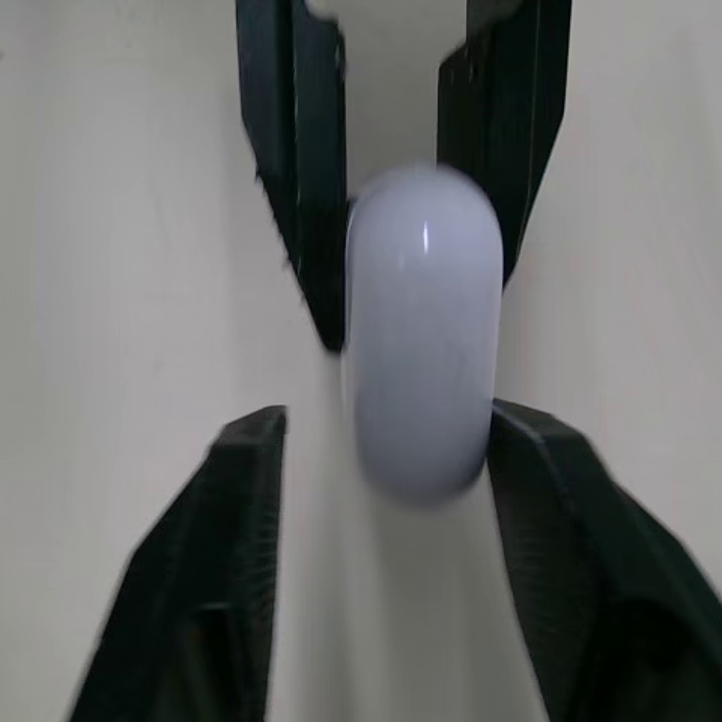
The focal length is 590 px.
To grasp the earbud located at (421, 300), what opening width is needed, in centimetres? 2.2 centimetres
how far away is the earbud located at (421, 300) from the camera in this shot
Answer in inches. 3.1 inches
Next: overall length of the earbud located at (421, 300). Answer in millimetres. 49 millimetres
